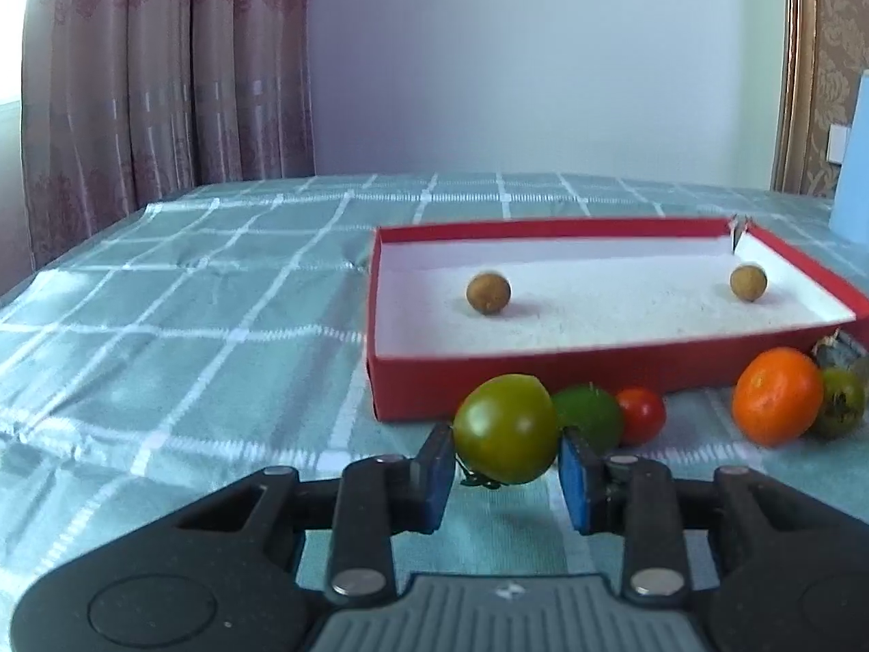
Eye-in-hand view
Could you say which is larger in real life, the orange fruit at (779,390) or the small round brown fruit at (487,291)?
The orange fruit

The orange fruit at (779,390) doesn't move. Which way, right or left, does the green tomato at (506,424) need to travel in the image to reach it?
Right

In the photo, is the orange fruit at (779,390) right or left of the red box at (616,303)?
Right

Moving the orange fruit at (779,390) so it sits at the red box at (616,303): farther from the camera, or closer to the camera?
Farther

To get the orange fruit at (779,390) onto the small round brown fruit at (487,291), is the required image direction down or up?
Up

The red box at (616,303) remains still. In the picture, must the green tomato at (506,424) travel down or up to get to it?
Up

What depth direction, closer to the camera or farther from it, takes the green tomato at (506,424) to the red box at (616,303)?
Farther

